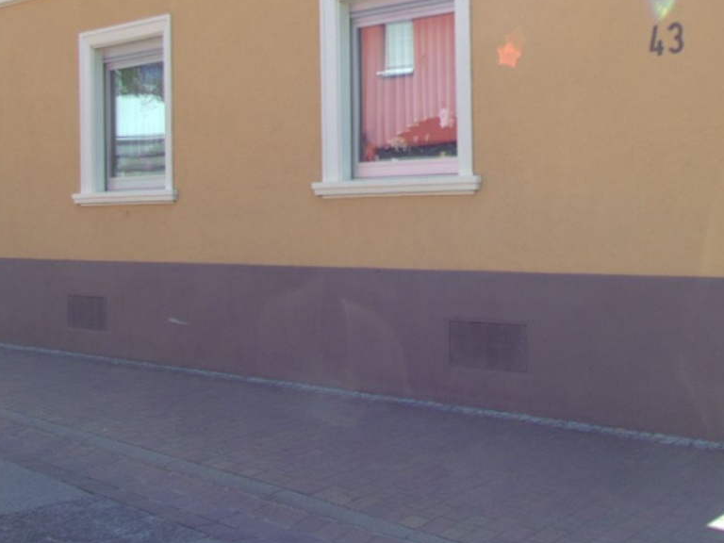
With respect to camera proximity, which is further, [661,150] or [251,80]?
[251,80]

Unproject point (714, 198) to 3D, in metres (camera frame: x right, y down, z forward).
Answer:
(2.22, -0.44, 5.78)

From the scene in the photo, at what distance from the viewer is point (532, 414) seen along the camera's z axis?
6616 mm

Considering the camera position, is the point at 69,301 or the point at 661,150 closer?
the point at 661,150

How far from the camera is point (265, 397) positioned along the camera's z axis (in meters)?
8.34

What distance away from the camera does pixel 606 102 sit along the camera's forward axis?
625 cm

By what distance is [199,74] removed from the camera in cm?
891

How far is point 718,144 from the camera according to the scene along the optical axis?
18.9 ft

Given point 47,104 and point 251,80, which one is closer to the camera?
point 251,80

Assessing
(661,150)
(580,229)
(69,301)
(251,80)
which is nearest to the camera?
(661,150)

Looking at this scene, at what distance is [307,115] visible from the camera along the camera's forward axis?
8.02 meters

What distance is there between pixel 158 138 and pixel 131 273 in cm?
156

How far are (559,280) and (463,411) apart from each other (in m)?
1.25

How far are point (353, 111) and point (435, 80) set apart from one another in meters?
0.89

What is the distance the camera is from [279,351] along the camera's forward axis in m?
8.19

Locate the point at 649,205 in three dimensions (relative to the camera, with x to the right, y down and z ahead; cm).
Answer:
(190, -42, 606)

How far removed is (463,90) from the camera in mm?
7382

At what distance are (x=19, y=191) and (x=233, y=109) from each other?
360 cm

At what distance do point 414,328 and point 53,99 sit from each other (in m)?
5.47

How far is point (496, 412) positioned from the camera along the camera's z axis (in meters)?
6.80

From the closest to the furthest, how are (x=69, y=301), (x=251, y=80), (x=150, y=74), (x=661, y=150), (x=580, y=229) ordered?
1. (x=661, y=150)
2. (x=580, y=229)
3. (x=251, y=80)
4. (x=150, y=74)
5. (x=69, y=301)

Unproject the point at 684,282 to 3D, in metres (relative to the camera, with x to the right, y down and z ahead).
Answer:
(2.07, 0.07, 5.92)

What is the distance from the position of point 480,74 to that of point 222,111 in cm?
284
